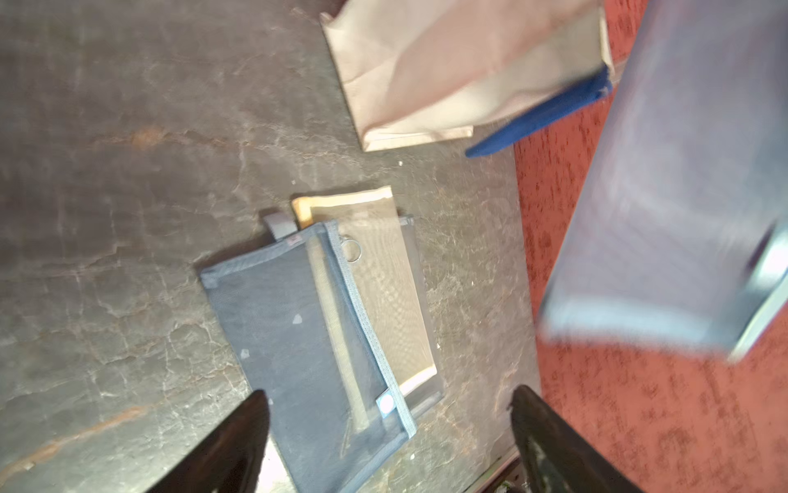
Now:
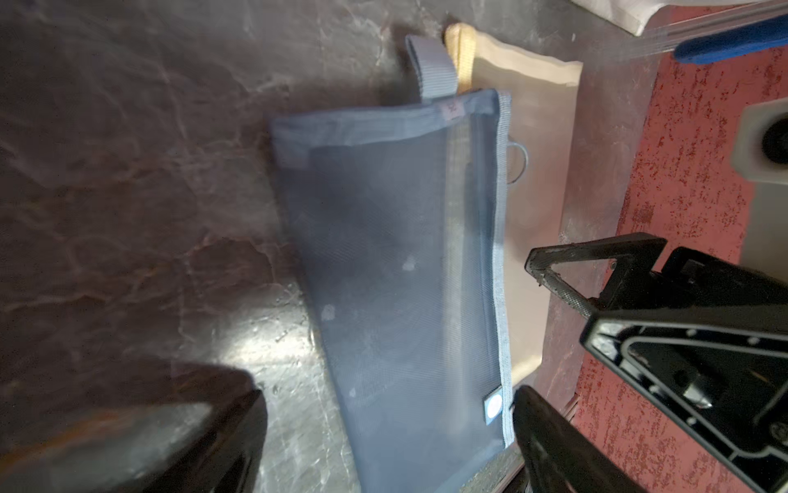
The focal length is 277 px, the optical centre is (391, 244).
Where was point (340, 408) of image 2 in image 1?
hidden
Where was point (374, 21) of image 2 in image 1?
[248, 214]
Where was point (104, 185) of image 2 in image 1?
[136, 312]
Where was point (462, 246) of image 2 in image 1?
[336, 302]
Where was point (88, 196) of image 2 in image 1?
[131, 317]
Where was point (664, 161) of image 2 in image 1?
[544, 199]
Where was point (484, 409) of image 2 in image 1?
[377, 407]
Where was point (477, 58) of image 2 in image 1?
[313, 207]
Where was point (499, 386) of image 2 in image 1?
[386, 388]
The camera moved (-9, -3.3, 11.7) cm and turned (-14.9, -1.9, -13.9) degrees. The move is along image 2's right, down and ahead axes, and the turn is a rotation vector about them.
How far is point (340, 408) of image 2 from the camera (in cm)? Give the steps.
Same point in image 1: hidden, so can't triangulate
Depth by eye ≈ 12.5 cm
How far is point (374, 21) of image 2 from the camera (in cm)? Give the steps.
Same point in image 1: (248, 214)
Lens distortion: small, but non-square pixels can throw off triangulation
Depth by eye ≈ 10.1 cm
